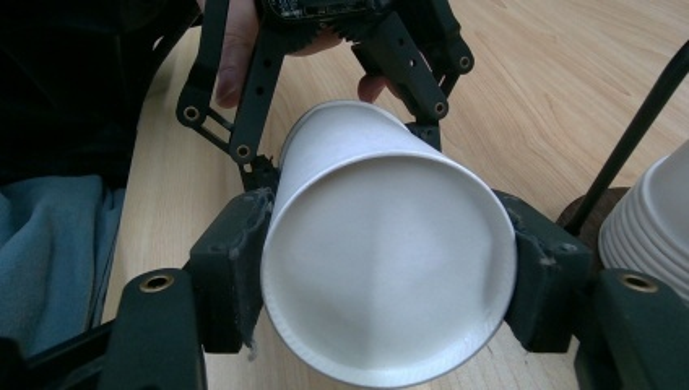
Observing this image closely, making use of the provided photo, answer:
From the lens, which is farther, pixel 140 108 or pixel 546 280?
pixel 140 108

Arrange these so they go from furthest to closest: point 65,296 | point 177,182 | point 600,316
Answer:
point 177,182 > point 65,296 > point 600,316

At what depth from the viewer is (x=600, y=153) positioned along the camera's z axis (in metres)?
0.249

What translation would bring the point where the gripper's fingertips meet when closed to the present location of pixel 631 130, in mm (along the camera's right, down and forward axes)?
(108, -33, 30)

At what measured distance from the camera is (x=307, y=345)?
7.8 cm

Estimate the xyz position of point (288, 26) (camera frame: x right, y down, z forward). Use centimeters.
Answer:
(-2.0, -6.1, 12.8)

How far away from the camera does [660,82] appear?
12.6 centimetres

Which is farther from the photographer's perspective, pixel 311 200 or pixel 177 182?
pixel 177 182

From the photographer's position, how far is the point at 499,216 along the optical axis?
0.073m

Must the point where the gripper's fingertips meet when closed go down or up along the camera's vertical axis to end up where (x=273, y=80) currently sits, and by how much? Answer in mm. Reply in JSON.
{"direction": "up", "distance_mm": 49}

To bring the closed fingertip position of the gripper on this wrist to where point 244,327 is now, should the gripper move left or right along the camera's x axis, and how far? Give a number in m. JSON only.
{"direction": "left", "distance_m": 0.029}

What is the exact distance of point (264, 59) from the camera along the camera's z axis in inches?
5.10

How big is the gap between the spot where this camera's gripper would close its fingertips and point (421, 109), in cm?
6.7

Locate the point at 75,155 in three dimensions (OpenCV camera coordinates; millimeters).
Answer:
(-259, -38, 339)

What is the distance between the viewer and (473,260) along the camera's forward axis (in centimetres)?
7.6

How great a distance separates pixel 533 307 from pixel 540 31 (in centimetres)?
38.0

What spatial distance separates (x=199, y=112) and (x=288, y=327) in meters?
0.087

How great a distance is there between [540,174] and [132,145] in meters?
0.373

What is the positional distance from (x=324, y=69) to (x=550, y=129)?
0.211 m

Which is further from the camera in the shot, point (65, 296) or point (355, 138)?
point (65, 296)

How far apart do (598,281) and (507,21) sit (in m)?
0.392

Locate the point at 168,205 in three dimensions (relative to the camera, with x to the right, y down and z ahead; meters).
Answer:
(-0.131, 0.008, 0.262)

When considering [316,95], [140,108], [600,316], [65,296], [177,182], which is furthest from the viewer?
[140,108]

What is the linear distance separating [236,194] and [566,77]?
0.296 meters

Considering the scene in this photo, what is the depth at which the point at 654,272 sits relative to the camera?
0.514 feet

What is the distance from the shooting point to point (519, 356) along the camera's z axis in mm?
174

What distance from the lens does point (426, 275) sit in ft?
0.250
